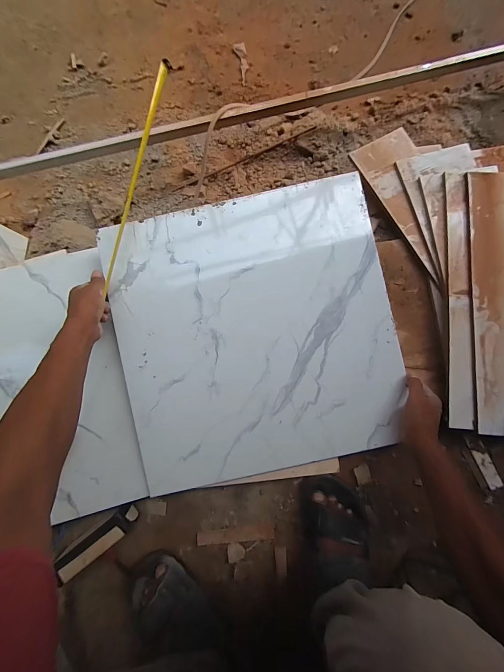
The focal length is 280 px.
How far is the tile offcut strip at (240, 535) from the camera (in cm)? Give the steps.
Opposite edges: (196, 539), (273, 531)
Actual size ≈ 14.7 cm
Size in pixels = sqrt((273 - 196)^2 + (539 - 531)^2) = 77 px
Depth = focal length * actual size / size in pixels = 280 * 14.7 / 77 = 53.5 cm
